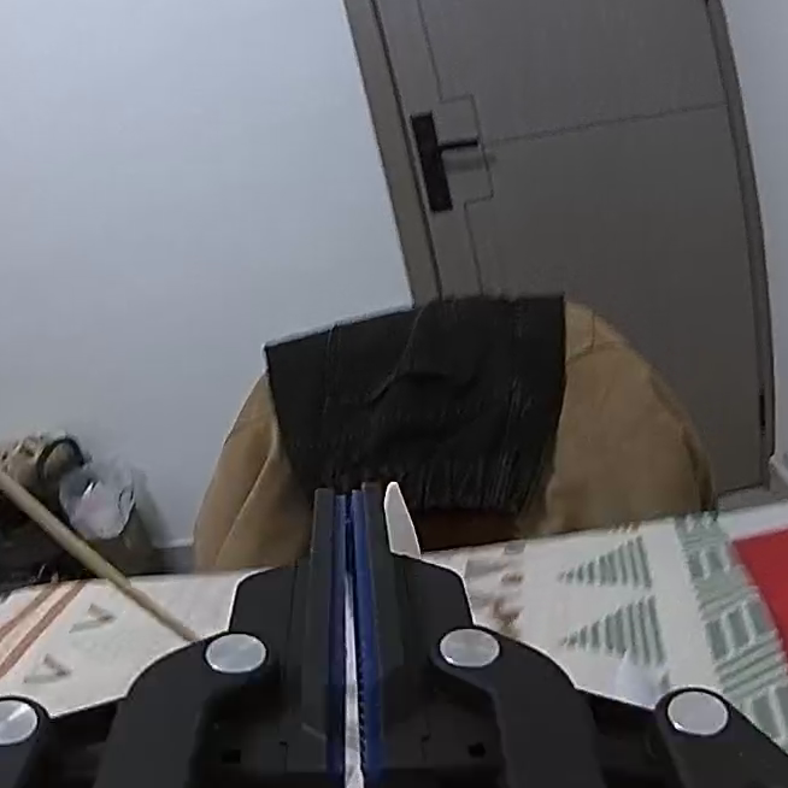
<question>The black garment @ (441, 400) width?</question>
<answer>Approx. 28.7 centimeters.</answer>
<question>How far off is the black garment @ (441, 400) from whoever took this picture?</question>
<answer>Approx. 69.5 centimeters.</answer>
